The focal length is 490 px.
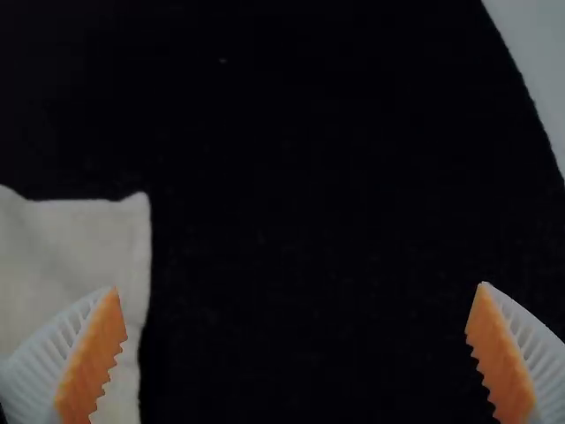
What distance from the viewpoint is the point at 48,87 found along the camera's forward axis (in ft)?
1.211

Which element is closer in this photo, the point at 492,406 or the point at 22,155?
the point at 492,406

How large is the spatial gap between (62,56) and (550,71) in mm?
459

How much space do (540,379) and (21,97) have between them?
434 millimetres

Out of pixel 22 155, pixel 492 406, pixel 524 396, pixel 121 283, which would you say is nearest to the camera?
pixel 524 396

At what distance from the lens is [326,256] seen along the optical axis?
27.9cm

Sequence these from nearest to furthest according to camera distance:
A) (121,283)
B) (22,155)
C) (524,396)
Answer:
(524,396)
(121,283)
(22,155)

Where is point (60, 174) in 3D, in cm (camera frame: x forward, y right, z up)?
(31.9, -16.6, 3.4)

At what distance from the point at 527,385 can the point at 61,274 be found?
0.848 feet

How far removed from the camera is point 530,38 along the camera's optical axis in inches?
15.61

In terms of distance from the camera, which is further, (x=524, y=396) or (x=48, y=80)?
(x=48, y=80)

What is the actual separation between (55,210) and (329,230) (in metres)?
0.184

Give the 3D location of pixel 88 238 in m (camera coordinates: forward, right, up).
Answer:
(0.286, -0.126, -0.011)

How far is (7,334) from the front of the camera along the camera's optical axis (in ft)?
0.772

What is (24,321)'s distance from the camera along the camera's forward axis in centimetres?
24.0

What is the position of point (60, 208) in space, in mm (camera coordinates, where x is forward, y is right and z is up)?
(299, -155, 8)

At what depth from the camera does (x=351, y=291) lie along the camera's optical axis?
0.267 metres

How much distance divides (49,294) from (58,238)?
0.048 metres

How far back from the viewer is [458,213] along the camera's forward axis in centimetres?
28.9

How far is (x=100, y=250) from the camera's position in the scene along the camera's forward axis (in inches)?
11.07

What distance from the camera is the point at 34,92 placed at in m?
0.369

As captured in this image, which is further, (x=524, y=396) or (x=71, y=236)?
(x=71, y=236)

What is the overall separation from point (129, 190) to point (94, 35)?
20.0cm
